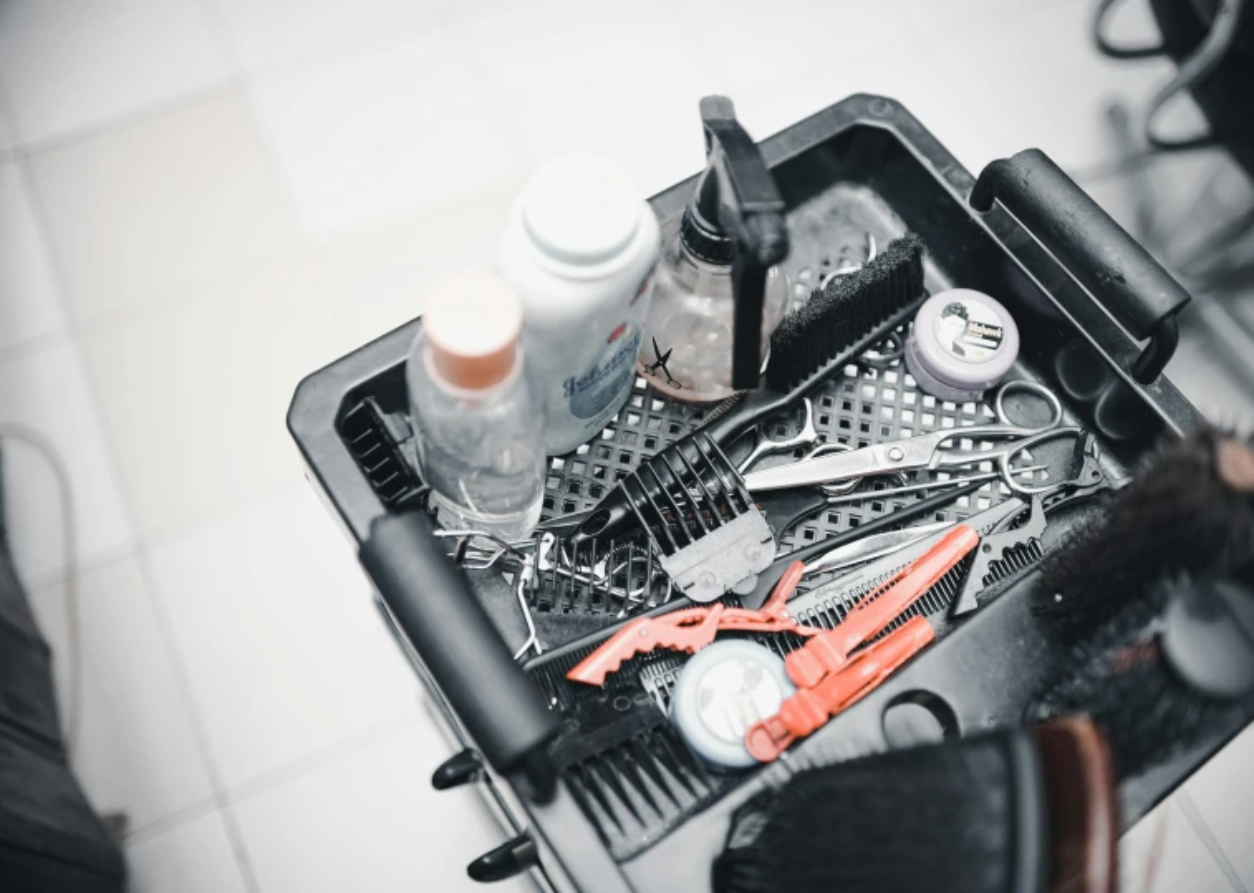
**Between the point at <615, 449> and the black rubber grip at <461, 648>, which is nearer the lens?**
Of the black rubber grip at <461, 648> and the point at <615, 449>, nearest the camera position is the black rubber grip at <461, 648>.

**Is the scissors at <930, 453> nearer to the camera than the white plastic bottle at <580, 290>, or the other way round?**
Comparing the white plastic bottle at <580, 290> and the scissors at <930, 453>, the smaller distance from the camera belongs to the white plastic bottle.

**Give me the depth of the jar lid at <728, 699>. [inches]**
The scene depth at the jar lid at <728, 699> is 27.5 inches.

